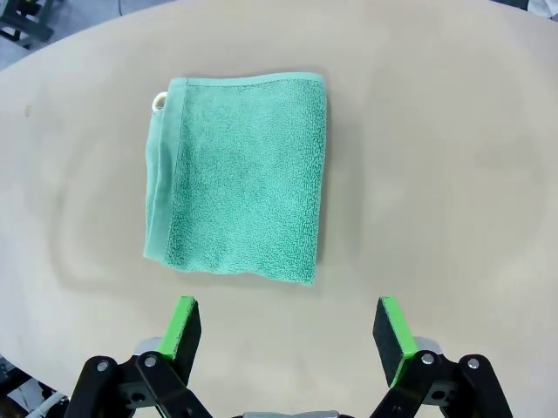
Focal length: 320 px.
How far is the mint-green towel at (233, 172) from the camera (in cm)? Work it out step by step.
Actual span ≈ 19.4 cm
Opposite edges: (225, 274), (241, 78)
Apparent span = √((241 - 225)² + (274 - 78)²) = 197 px
Distance = focal length · actual span / apparent span = 320 · 19.4 / 197 = 31.5 cm
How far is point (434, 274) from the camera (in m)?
0.281
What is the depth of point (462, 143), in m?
0.259
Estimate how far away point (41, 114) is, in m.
0.349
